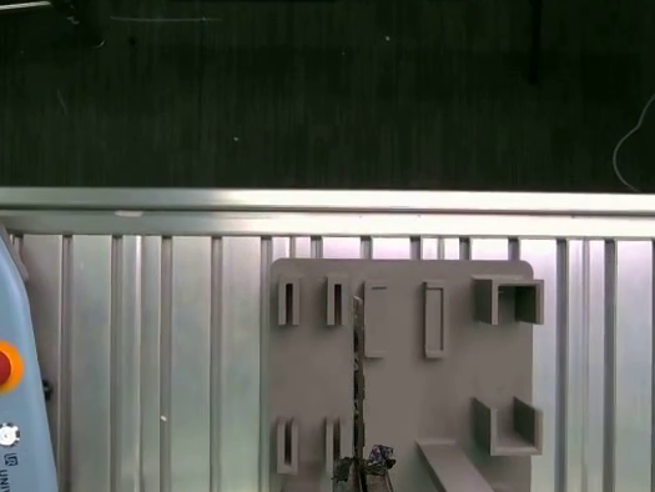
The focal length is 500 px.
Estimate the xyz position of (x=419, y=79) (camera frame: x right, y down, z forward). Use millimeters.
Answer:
(231, -415, 1253)

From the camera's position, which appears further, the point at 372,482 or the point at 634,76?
the point at 634,76

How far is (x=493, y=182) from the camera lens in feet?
4.085

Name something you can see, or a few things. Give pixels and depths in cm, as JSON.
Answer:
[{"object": "slatted metal table", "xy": [179, 377], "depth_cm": 38.7}, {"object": "grey plastic holder block", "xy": [456, 377], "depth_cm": 38.4}]

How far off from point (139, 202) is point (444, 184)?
3.159ft

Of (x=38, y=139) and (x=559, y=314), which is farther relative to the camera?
(x=38, y=139)

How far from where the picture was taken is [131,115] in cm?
123.2

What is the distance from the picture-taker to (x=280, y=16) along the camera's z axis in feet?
4.106

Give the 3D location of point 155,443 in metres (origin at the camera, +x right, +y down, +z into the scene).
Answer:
(-0.137, 0.157, 0.384)

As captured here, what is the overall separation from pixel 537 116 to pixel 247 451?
1.161m

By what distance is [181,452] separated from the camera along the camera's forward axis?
0.384m

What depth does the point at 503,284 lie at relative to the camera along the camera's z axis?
35.1cm

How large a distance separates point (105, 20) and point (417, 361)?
4.068 ft

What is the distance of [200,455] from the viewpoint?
38.4 centimetres

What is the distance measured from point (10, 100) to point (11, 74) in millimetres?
65

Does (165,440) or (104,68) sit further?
(104,68)

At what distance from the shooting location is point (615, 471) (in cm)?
38.9

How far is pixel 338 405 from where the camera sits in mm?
381
